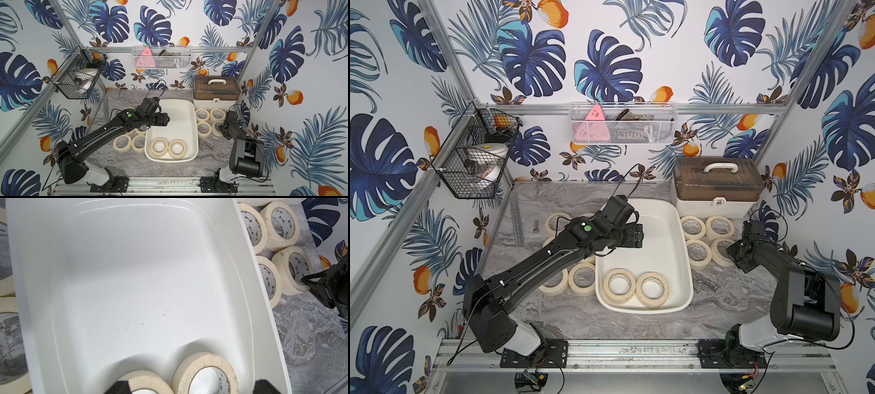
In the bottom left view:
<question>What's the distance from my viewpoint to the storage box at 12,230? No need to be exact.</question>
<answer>18 cm</answer>
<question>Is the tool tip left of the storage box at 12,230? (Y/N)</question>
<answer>N</answer>
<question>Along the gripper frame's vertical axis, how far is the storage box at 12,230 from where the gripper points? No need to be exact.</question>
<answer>Up 6 cm</answer>
